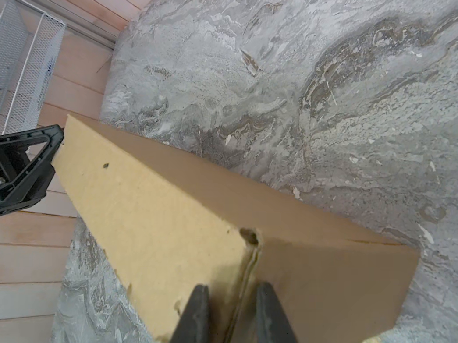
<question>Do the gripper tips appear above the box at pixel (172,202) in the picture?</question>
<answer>no</answer>
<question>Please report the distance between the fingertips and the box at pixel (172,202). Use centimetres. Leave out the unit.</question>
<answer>4.4</answer>
